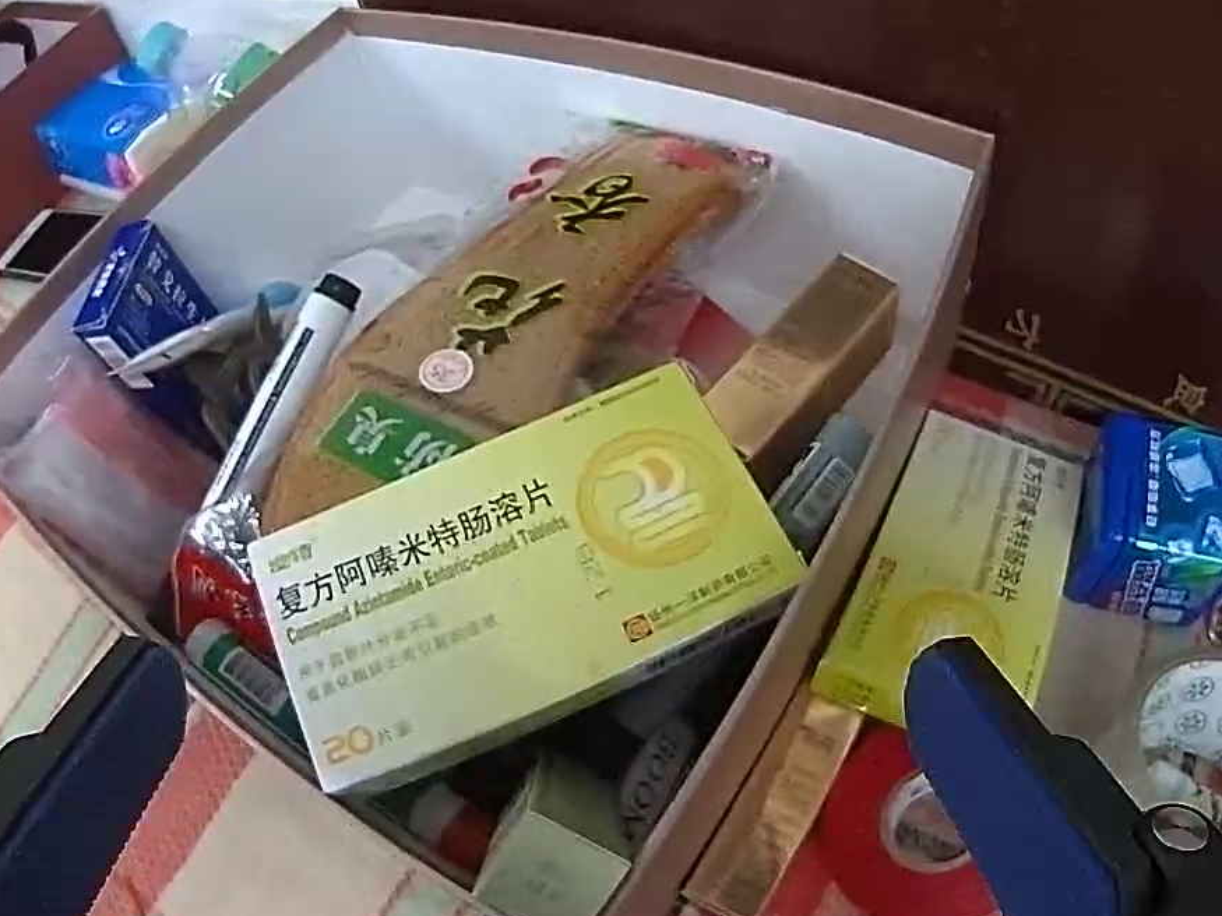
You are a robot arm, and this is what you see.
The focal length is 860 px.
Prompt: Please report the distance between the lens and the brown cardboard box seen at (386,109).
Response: The depth is 42.7 centimetres.

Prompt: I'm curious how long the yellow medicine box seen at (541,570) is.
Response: It comes to about 12.0 centimetres.

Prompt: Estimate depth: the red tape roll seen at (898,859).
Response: 21.4 centimetres, roughly.

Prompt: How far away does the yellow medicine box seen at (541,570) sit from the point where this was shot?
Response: Roughly 19.6 centimetres.

